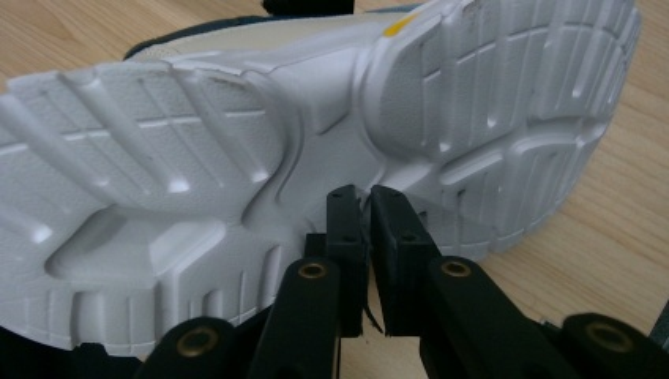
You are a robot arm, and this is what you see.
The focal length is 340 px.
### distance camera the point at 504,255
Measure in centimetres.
From the viewpoint of this photo, the point at 504,255 is 16.5 centimetres away.

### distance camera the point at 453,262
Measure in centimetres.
From the viewpoint of this photo, the point at 453,262 is 7.0 centimetres away.

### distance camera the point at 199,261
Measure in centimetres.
From the viewpoint of this photo, the point at 199,261 is 9.2 centimetres away.

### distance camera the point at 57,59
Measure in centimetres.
From the viewpoint of this photo, the point at 57,59 is 19.6 centimetres away.

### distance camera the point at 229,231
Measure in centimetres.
From the viewpoint of this photo, the point at 229,231 is 9.2 centimetres away.

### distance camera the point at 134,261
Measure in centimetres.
From the viewpoint of this photo, the point at 134,261 is 9.1 centimetres away.

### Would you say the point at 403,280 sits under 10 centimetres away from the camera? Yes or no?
yes

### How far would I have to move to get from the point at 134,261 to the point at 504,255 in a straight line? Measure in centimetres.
The point at 134,261 and the point at 504,255 are 15.5 centimetres apart.

